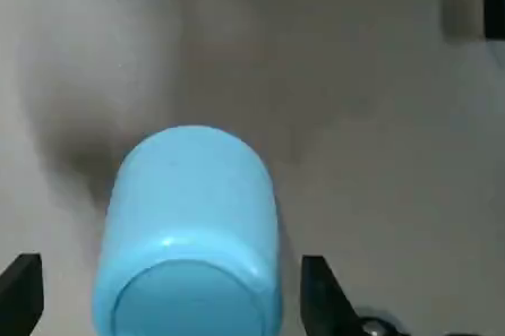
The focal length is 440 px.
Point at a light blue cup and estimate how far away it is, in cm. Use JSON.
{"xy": [187, 298], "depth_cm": 12.2}
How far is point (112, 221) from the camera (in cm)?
14.5
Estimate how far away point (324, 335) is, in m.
0.110
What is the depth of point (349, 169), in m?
0.199
